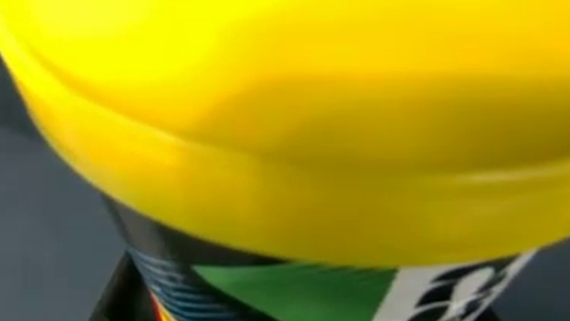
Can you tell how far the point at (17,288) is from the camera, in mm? 235mm.
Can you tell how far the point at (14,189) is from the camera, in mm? 276mm.
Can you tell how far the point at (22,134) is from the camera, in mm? 305mm.
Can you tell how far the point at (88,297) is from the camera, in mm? 236mm.
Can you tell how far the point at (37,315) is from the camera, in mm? 227mm.
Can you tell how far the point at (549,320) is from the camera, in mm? 251mm.
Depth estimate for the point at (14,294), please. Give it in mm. 233mm.
